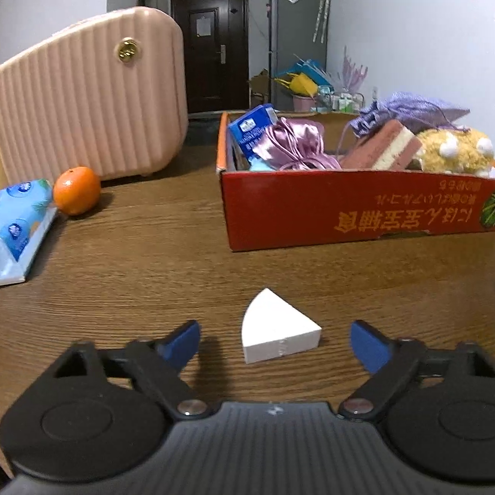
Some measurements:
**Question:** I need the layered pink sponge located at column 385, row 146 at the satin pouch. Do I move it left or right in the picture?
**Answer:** Left.

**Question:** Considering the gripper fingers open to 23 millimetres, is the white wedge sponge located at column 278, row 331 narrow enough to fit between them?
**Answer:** No.

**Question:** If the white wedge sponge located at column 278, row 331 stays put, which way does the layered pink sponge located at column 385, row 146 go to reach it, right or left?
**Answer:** Left.

